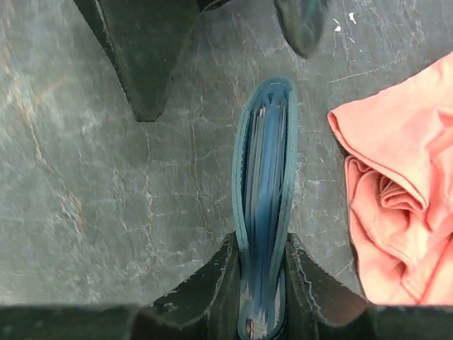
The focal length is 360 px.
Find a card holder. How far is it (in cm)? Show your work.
Position in the image: (263, 157)
Edge pixels: (235, 227), (287, 229)
Size in the image = √((287 - 235)² + (229 - 227)²) = 52 px
Physical size ≈ 1.9 cm
Depth = focal length × physical size / size in the image = 360 × 1.9 / 52 = 13.2 cm
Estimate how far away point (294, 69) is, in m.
0.282
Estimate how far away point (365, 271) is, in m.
0.294
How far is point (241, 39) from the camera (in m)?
0.258
